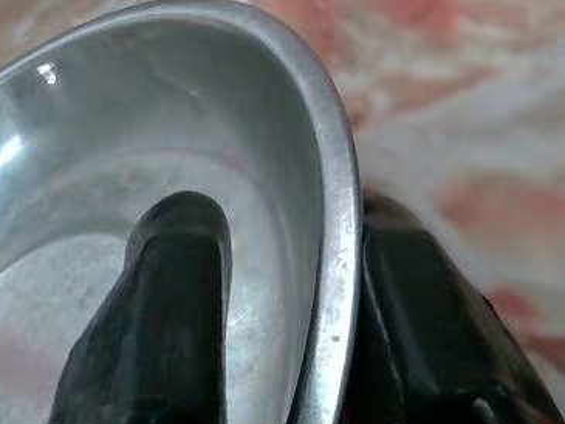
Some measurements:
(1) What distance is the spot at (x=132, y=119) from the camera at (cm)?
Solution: Estimated at 17 cm.
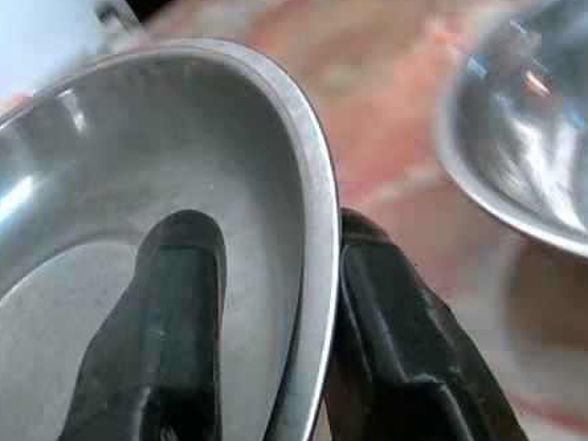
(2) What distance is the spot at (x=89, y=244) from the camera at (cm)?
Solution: Estimated at 17 cm.
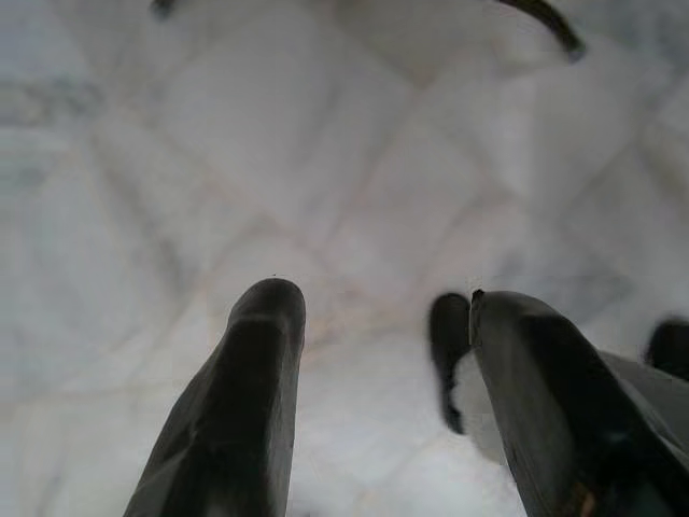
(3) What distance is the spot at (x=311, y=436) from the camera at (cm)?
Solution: Estimated at 66 cm.
